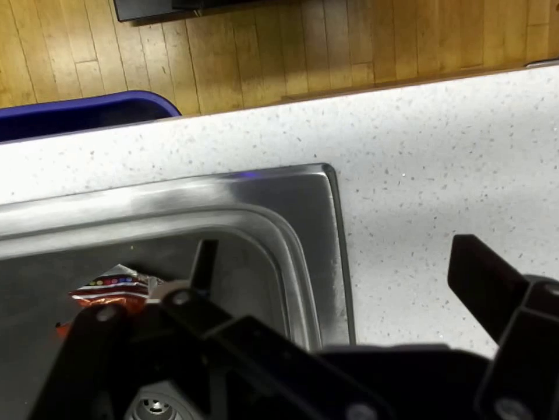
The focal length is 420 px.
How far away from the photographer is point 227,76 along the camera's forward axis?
1.116 meters

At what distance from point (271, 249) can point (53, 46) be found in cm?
104.2

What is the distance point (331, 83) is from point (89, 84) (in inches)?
25.32

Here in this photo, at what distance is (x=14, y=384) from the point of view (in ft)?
1.526

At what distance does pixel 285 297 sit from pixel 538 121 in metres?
0.218

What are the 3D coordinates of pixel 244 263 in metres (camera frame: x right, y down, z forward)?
(-0.028, 0.042, 0.329)

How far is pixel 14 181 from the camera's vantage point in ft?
0.922

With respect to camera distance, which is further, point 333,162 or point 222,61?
point 222,61

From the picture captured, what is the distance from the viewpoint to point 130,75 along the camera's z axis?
1096 mm

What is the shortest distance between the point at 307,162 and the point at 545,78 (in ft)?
0.557

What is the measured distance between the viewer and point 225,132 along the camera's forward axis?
28.5 cm

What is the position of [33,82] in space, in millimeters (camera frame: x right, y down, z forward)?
(-647, -335, 1080)

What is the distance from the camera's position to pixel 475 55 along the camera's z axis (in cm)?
115.8

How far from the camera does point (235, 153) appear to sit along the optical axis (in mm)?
290

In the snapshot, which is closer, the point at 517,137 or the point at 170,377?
the point at 170,377

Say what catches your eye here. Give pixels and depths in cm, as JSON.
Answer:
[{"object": "blue bin", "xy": [54, 119], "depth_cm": 65.8}]

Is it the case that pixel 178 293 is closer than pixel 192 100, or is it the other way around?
pixel 178 293

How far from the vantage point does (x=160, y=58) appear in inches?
42.89
